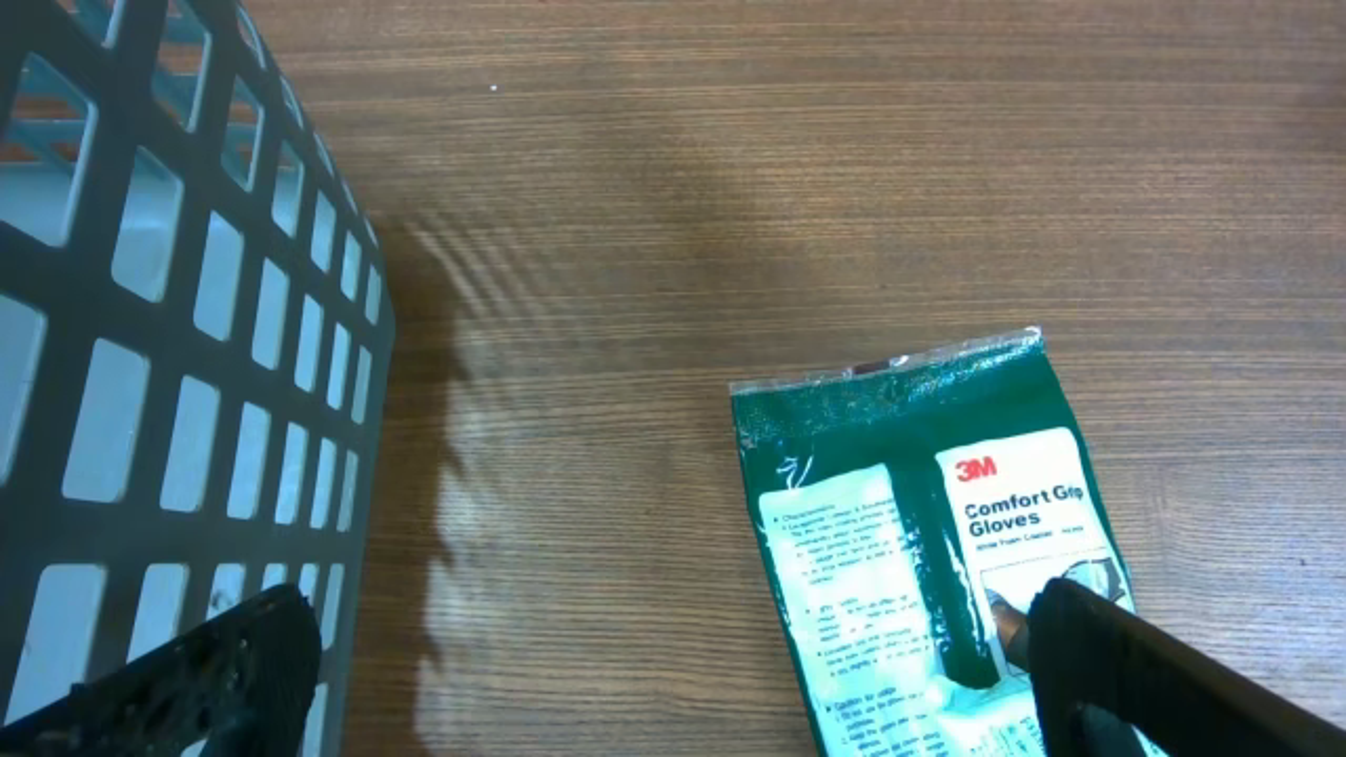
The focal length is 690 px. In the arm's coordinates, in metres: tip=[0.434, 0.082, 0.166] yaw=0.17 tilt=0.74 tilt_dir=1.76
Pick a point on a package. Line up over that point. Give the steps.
Package: pixel (922, 486)
Where the gripper would land: (681, 596)
Gap right in the image ≈ 0.092 m
Gap up in the image ≈ 0.041 m
Image right, in the arm's axes = (cos(yaw), sin(yaw)) = (cos(0.17), sin(0.17)) = (0.986, 0.169)
Image up, in the arm's axes = (-sin(yaw), cos(yaw)) = (-0.169, 0.986)
Move = gap right · image right + gap up · image up = 0.092 · (0.986, 0.169) + 0.041 · (-0.169, 0.986) = (0.084, 0.056) m
Target = tip + move = (0.434, 0.082) + (0.084, 0.056) = (0.518, 0.138) m
Length of the move = √(0.084² + 0.056²) = 0.101 m
Lined up already (within 0.02 m)? 0.101 ≥ 0.02, so no
